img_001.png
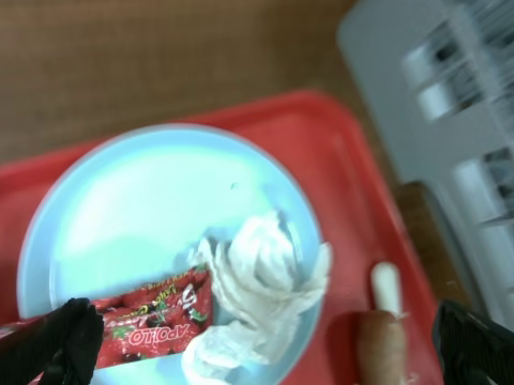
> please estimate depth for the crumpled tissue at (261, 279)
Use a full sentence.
The distance between the lens and the crumpled tissue at (261, 279) is 24.2 cm.
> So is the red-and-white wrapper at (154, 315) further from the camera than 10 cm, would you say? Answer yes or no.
Yes
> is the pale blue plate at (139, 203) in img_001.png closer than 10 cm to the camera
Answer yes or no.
No
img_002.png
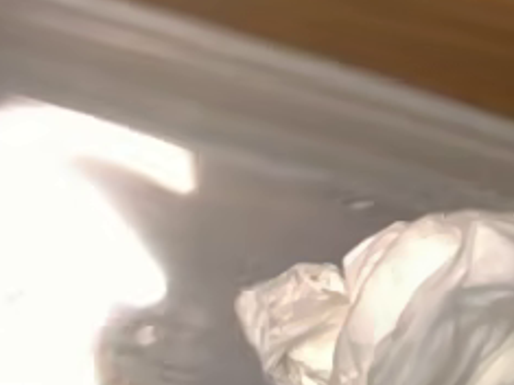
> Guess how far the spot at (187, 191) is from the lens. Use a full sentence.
The spot at (187, 191) has a depth from the camera of 31.7 cm.
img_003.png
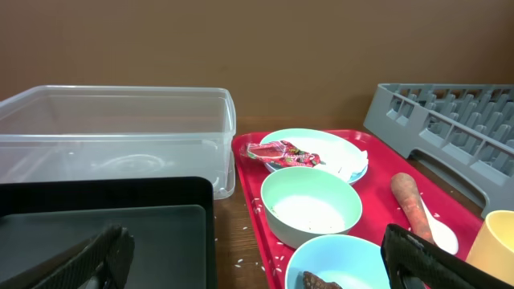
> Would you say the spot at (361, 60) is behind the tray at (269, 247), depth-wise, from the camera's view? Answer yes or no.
Yes
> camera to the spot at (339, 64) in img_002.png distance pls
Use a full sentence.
The photo places the spot at (339, 64) in img_002.png at a depth of 33.0 cm.
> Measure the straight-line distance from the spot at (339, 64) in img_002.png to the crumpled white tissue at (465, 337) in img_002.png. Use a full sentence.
Going straight from the spot at (339, 64) in img_002.png to the crumpled white tissue at (465, 337) in img_002.png covers 26.3 cm.
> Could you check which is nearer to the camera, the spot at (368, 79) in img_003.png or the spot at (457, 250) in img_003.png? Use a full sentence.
Weighing the spot at (368, 79) in img_003.png against the spot at (457, 250) in img_003.png for camera distance, the nearer is the spot at (457, 250) in img_003.png.
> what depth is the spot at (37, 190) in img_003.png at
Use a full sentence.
The range from the camera to the spot at (37, 190) in img_003.png is 31.1 cm.
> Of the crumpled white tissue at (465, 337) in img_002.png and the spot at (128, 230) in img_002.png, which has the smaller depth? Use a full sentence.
Of the crumpled white tissue at (465, 337) in img_002.png and the spot at (128, 230) in img_002.png, the shallower in depth is the crumpled white tissue at (465, 337) in img_002.png.
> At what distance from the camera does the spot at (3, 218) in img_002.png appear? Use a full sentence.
Looking through the camera, the spot at (3, 218) in img_002.png is about 32.1 cm away.
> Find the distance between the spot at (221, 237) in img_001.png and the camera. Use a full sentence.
The z-distance from the camera to the spot at (221, 237) in img_001.png is 24.4 cm.
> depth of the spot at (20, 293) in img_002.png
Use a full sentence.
Measured from the camera, the spot at (20, 293) in img_002.png is 31.3 cm away.
